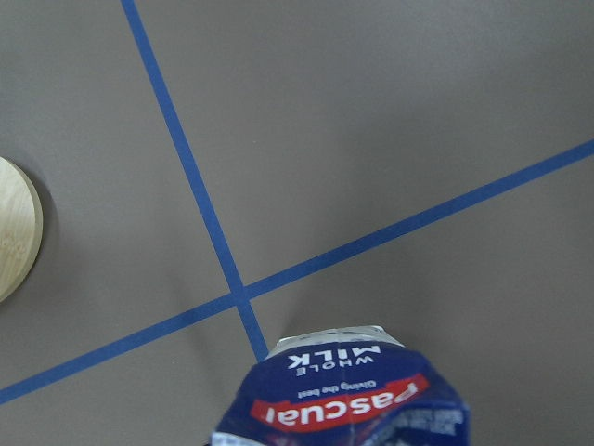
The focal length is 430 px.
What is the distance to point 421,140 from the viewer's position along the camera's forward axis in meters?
0.32

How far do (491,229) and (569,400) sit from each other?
0.404 feet

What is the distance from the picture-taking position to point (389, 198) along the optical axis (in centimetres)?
31.2

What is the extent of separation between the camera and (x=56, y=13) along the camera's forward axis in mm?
353

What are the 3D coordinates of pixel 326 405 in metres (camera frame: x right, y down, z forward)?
(0.009, 0.058, 0.138)

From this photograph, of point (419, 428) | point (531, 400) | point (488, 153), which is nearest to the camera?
point (419, 428)

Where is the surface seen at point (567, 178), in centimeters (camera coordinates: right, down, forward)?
(19.2, -3.3, 30.7)

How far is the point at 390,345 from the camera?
179 millimetres

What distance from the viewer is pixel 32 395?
11.96 inches

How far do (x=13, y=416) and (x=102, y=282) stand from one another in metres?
0.11

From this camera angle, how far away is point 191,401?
297mm

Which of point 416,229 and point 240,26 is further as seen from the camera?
point 240,26

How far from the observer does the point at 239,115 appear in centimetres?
32.9

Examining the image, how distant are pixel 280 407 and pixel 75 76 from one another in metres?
0.32

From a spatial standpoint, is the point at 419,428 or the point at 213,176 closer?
the point at 419,428

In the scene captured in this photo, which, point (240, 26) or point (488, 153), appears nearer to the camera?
point (488, 153)

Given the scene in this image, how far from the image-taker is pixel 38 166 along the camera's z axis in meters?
0.33

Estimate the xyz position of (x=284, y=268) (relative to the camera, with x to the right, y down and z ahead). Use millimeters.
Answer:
(-9, 30, 308)

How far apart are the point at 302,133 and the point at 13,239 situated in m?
0.22

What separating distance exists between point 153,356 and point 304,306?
0.11m

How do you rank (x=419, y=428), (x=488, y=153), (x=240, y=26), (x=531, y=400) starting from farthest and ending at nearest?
(x=240, y=26)
(x=488, y=153)
(x=531, y=400)
(x=419, y=428)

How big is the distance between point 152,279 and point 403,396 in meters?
0.23

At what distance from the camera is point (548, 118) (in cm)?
31.5
